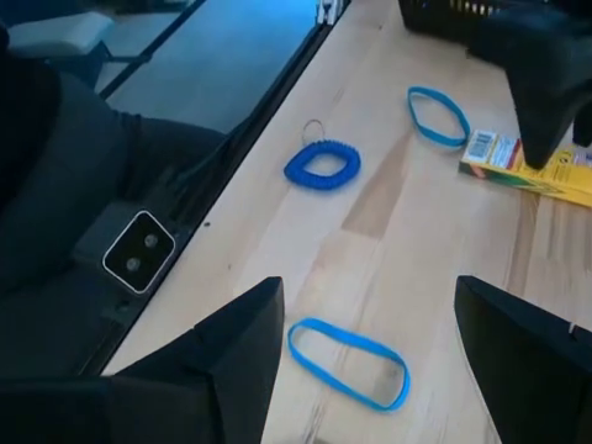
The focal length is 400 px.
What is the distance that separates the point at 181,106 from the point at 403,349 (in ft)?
5.65

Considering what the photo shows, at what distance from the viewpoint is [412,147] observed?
1.017 feet

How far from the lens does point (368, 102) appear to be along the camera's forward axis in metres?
0.35

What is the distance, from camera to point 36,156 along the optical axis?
0.52 m

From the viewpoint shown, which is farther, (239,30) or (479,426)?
(239,30)

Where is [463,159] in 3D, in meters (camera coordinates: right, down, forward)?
(0.121, -0.045, 0.279)

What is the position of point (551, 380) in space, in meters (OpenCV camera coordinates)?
(0.043, 0.027, 0.062)

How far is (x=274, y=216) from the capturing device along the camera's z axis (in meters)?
0.30

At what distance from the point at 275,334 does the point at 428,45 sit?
374mm

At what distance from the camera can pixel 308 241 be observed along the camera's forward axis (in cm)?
28.1

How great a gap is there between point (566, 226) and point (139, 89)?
6.475 feet

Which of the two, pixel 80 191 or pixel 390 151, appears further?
pixel 80 191

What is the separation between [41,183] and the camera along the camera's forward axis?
1.705ft

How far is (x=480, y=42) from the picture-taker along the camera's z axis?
0.18 metres

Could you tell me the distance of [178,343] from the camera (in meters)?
0.07

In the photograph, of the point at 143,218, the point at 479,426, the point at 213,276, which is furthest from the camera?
the point at 213,276

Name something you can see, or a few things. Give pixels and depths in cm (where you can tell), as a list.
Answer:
- blue band [350, 361]
- blue coil [322, 163]: 31.8 cm

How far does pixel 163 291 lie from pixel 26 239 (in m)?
0.33
